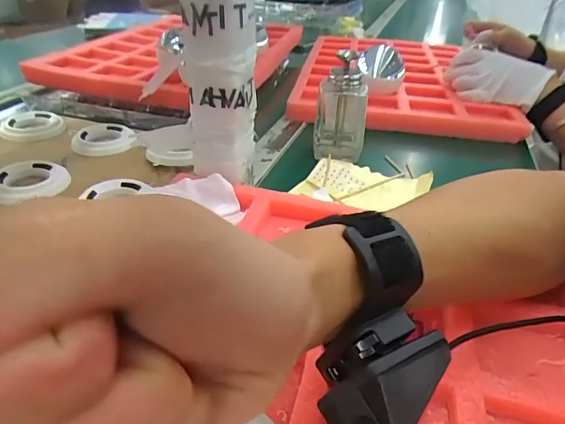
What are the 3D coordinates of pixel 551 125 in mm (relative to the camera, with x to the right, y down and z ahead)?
(388, -125, 601)

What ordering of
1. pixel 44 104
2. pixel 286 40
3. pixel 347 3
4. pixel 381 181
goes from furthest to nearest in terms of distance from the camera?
1. pixel 347 3
2. pixel 286 40
3. pixel 44 104
4. pixel 381 181

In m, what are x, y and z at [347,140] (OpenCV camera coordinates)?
(0.077, -0.085, 0.497)

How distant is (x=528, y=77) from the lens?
1.989 feet

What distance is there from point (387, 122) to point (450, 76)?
190mm

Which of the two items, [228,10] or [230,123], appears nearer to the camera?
[228,10]

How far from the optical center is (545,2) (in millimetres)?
2169

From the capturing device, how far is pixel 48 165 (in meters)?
0.427

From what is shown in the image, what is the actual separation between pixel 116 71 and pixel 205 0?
0.430 metres

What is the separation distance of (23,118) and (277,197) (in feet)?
1.240

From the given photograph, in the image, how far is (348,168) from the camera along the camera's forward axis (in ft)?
1.515

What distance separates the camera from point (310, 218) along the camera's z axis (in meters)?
0.356

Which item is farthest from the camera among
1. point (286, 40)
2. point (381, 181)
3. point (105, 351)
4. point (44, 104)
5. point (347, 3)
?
point (347, 3)

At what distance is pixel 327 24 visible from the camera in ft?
4.209

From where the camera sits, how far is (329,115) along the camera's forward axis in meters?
0.518

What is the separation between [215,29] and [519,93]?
1.632 ft

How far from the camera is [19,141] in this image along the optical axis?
0.501m

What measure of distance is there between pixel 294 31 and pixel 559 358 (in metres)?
0.861

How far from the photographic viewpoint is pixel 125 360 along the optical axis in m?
0.093

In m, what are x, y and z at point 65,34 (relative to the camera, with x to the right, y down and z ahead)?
(-0.516, -0.421, 0.988)

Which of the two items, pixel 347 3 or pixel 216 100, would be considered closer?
pixel 216 100

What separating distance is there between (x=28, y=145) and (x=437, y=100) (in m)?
0.567
